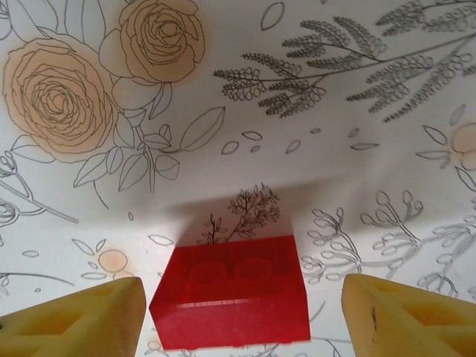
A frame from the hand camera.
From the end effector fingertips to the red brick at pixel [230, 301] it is 0.8 centimetres.
